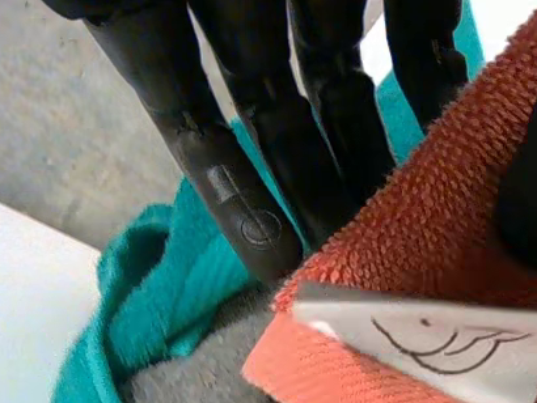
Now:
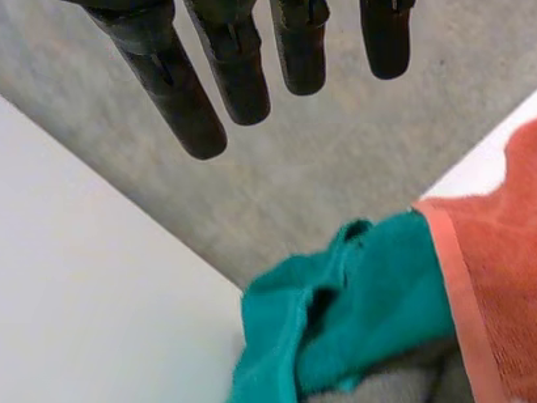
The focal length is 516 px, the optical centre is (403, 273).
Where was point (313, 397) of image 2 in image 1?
[143, 371]
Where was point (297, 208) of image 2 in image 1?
[164, 154]
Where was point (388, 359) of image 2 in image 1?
[227, 305]
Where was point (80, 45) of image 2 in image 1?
out of view
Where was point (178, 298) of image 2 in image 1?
[23, 282]
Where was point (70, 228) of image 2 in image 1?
out of view
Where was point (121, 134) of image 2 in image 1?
out of view
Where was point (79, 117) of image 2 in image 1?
out of view
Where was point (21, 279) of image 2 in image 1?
out of view
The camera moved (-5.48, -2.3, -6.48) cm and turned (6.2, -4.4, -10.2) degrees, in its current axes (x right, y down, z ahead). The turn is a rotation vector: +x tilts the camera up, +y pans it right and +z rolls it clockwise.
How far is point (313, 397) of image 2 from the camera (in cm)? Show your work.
Match in image 1: (143, 371)
Lens distortion: small
With the camera's turn undone = (143, 371) rotated by (-6.2, 4.4, 10.2) degrees = (168, 381)
Disparity in x = 168 - 313 = -145 px
Pixels from centre = 168 - 403 = -235 px
Depth = (focal length · move right - pixels from centre · move ahead) / disparity = (516 · (-5.48) - (-235) · (-6.48)) / (-145) = (-2827.68 - 1522.8) / (-145) = -4350.48 / (-145) = 30.0 cm
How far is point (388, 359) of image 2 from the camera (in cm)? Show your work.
Match in image 1: (227, 305)
Lens distortion: small
With the camera's turn undone = (227, 305) rotated by (-6.2, 4.4, 10.2) degrees = (261, 332)
Disparity in x = 261 - 388 = -127 px
Pixels from centre = 261 - 403 = -142 px
Depth = (focal length · move right - pixels from centre · move ahead) / disparity = (516 · (-5.48) - (-142) · (-6.48)) / (-127) = (-2827.68 - 920.16) / (-127) = -3747.84 / (-127) = 29.5 cm
